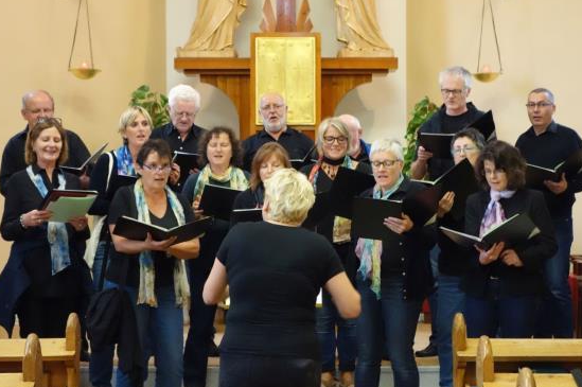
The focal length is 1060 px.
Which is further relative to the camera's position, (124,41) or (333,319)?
(124,41)

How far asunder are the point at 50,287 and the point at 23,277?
13 cm

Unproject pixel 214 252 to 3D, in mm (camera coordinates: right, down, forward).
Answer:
(-370, 287, 5136)

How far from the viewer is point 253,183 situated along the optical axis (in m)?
4.81

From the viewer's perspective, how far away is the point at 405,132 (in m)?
8.24

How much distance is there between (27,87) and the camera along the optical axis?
26.4 ft

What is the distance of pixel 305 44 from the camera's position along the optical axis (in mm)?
7773

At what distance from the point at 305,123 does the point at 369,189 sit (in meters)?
2.99

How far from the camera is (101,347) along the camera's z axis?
4378 millimetres

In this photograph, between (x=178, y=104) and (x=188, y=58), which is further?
(x=188, y=58)

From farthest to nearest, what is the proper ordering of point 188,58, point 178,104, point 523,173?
point 188,58 → point 178,104 → point 523,173

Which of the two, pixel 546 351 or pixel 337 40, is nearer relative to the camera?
pixel 546 351

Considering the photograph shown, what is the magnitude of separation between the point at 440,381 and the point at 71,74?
420 cm

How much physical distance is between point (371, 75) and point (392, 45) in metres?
0.46

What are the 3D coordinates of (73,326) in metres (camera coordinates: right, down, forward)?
(-0.80, 0.49, 3.91)

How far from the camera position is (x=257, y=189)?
4.82 meters

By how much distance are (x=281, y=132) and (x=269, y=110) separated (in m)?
0.14

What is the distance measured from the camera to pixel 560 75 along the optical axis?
8.17 meters

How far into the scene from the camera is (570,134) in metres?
5.62

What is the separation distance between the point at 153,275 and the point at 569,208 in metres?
2.28

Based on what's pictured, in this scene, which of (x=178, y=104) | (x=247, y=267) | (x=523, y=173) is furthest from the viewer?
(x=178, y=104)

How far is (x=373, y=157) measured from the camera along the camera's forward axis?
4622 mm

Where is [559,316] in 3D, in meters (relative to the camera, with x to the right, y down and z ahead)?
(1.38, 0.63, 5.46)
